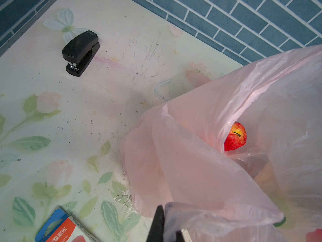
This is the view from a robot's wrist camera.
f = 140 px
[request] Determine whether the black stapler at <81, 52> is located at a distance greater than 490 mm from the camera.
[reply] Nope
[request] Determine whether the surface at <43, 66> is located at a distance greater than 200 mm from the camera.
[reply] Yep
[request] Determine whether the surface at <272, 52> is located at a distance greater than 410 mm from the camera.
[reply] Yep
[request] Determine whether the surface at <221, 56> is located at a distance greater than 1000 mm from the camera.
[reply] Nope
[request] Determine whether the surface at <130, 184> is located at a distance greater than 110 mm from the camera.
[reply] Yep
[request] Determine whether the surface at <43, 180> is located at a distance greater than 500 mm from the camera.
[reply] Nope
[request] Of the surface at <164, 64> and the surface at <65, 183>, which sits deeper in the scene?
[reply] The surface at <164, 64>
